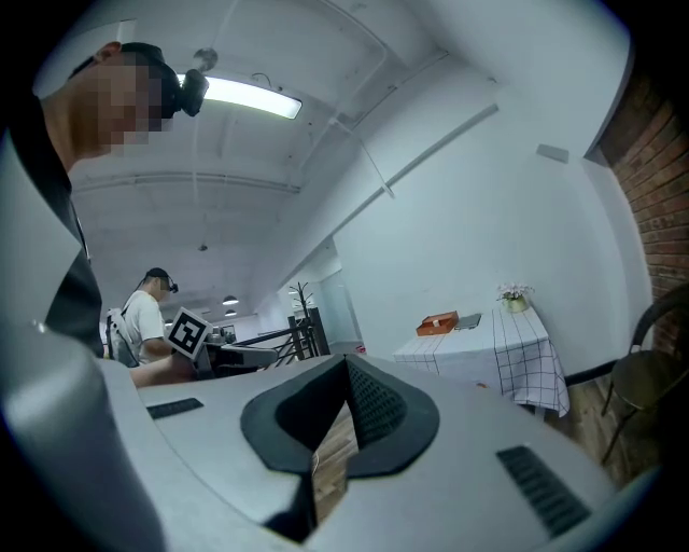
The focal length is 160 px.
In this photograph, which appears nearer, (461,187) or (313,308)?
(461,187)

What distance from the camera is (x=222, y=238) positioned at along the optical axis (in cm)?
360.9

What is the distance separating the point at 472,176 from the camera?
956 mm

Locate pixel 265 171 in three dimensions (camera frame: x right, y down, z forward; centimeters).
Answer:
(-132.3, -167.8, 224.9)

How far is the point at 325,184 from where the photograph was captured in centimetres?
223.4

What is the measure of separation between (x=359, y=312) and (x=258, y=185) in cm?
260.2

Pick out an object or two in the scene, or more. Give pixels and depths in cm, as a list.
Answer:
- table (474, 347): 60.2 cm

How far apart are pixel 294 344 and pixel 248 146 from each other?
13.420 ft

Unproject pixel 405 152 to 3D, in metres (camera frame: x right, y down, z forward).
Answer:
(0.561, -1.159, 1.288)

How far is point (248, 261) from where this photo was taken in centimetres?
522.4

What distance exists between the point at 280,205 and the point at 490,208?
3.66 metres

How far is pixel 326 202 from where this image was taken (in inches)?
88.11

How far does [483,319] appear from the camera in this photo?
0.86 m

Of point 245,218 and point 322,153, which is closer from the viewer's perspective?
point 322,153

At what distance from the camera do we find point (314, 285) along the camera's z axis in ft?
18.67

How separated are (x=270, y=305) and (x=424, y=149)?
5.73m

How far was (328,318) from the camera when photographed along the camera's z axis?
565.5 cm
